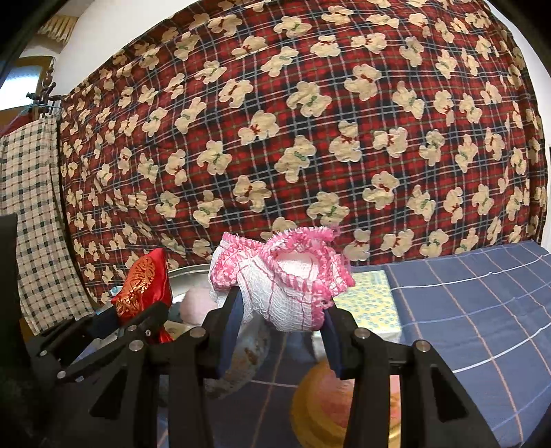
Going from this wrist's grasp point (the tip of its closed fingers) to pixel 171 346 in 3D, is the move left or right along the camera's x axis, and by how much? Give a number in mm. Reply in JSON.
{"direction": "left", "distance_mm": 46}

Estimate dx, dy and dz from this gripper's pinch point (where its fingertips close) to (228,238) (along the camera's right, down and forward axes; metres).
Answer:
(-0.034, -0.036, 0.009)

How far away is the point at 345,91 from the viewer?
0.963ft

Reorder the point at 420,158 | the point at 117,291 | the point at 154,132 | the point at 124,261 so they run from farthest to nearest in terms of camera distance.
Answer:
the point at 124,261
the point at 154,132
the point at 420,158
the point at 117,291

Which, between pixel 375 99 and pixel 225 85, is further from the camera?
pixel 225 85

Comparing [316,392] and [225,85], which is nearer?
[316,392]

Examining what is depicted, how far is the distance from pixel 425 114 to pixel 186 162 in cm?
49.4

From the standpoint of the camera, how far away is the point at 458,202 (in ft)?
1.08

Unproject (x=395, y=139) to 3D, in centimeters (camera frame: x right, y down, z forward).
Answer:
(21.5, -18.0, 31.5)

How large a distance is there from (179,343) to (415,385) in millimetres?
89

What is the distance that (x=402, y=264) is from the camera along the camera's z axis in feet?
1.25

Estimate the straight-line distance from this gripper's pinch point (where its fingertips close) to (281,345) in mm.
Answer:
157

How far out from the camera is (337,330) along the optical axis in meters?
0.08

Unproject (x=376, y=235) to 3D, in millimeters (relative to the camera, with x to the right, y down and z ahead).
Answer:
(198, -3, 395)

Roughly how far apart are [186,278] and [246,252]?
1.037 ft

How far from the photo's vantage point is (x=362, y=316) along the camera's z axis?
20.2 cm

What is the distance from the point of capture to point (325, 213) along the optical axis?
0.39 m

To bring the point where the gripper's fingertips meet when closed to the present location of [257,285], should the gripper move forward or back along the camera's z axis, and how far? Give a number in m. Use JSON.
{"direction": "back", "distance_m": 0.018}

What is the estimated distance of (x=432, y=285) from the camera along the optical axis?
0.955 feet

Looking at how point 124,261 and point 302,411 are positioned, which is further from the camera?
point 124,261

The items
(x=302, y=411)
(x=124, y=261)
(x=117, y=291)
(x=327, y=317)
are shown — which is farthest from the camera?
(x=124, y=261)

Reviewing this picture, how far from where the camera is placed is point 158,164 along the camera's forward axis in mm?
407

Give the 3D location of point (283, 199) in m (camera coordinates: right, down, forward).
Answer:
(0.010, -0.070, 0.391)

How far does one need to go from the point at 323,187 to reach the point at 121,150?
1.706 ft

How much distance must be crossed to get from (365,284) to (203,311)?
213 mm

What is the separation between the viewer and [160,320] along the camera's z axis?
137mm

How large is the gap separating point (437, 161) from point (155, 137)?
60.6cm
